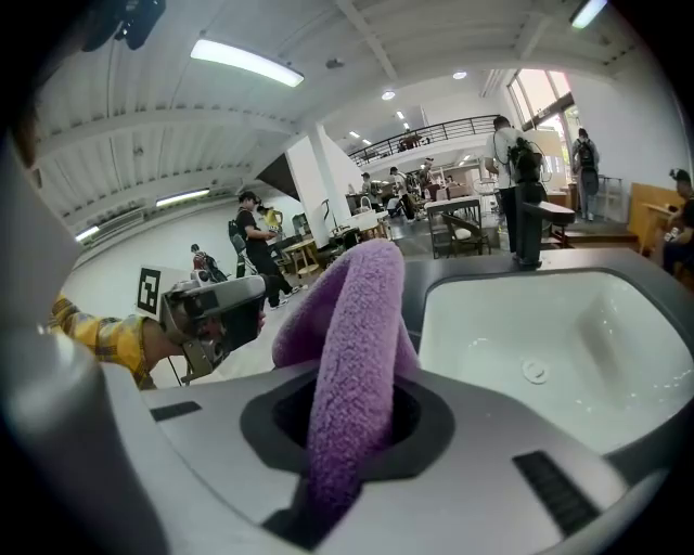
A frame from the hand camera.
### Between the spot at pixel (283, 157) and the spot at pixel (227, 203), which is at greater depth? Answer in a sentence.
When the spot at pixel (283, 157) and the spot at pixel (227, 203) are compared by camera distance, the farther is the spot at pixel (227, 203).

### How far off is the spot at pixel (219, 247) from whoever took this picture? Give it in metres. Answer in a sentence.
The distance from the camera to the spot at pixel (219, 247) comes out to 3.84m.

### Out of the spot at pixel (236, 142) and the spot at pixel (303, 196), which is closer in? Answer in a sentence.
Of the spot at pixel (236, 142) and the spot at pixel (303, 196), the one in front from the camera's view is the spot at pixel (236, 142).

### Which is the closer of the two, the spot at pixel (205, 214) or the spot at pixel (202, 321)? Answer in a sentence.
Looking at the spot at pixel (205, 214) and the spot at pixel (202, 321), the camera sits closer to the spot at pixel (202, 321).

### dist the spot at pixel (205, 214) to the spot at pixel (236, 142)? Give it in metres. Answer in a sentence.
Going straight from the spot at pixel (205, 214) to the spot at pixel (236, 142) covers 2.54m.

